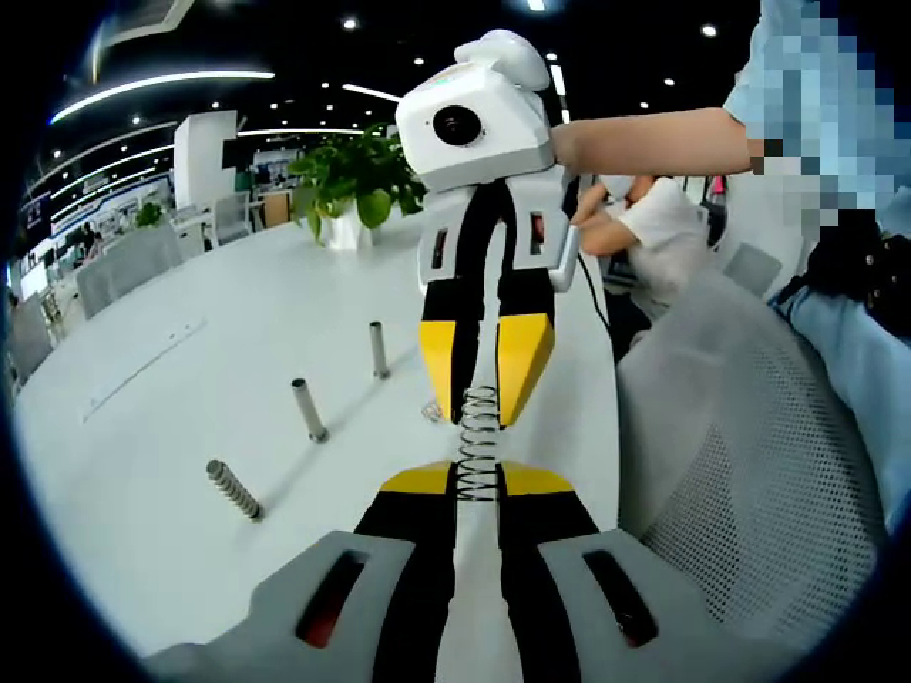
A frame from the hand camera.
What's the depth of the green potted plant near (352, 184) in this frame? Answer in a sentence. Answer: In this image, the depth of the green potted plant near (352, 184) is roughly 53 cm.
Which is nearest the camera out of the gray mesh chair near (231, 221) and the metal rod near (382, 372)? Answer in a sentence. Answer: The nearer to the camera, of the gray mesh chair near (231, 221) and the metal rod near (382, 372), is the metal rod.
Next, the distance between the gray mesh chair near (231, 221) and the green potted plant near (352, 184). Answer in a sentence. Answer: Measured in 3D, the distance from the gray mesh chair near (231, 221) to the green potted plant near (352, 184) is 297 cm.
